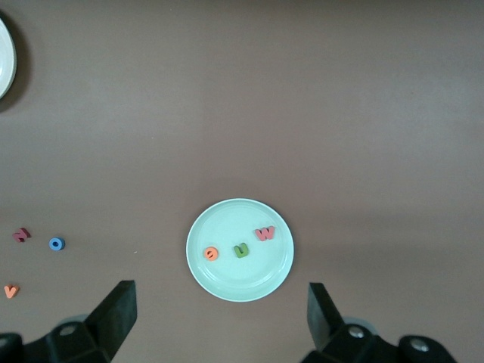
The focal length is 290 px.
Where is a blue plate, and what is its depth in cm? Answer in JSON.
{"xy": [247, 277], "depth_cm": 56.4}
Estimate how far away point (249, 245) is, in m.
0.56
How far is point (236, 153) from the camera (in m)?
0.54
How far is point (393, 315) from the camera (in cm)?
57.0
